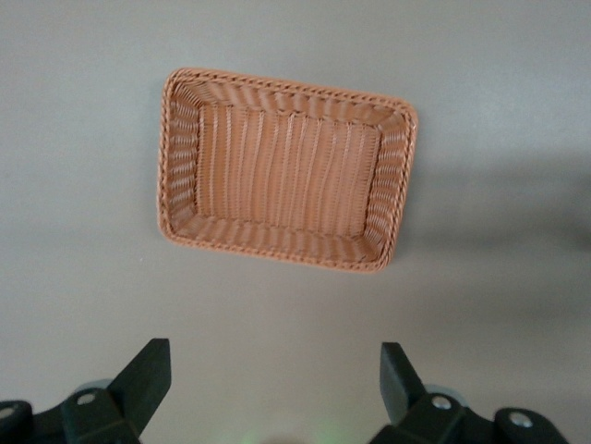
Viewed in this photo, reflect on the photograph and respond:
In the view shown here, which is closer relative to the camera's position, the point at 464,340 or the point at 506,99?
the point at 506,99

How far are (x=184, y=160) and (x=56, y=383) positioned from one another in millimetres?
489

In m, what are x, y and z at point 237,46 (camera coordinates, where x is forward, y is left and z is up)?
(0.513, 0.087, 0.258)

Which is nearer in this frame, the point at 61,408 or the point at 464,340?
the point at 61,408

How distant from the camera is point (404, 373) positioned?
0.12 metres

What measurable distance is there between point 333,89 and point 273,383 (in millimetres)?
498

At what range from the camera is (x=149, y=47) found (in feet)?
1.69

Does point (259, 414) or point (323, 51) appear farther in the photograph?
point (259, 414)

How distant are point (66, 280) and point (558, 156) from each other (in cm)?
81.5

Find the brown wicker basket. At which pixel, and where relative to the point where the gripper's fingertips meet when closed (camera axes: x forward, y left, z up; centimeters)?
[287, 85], offset (30.2, 0.4, 24.5)

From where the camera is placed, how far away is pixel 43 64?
0.53 metres

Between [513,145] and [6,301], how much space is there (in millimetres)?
870

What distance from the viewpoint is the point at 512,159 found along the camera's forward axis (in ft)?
1.76

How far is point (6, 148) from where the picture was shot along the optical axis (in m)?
0.56

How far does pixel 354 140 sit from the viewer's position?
53.2 cm

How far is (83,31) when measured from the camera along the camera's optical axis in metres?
0.51

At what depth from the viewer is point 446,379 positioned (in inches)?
24.62

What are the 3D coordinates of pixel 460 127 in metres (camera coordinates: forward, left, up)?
(0.529, -0.241, 0.147)
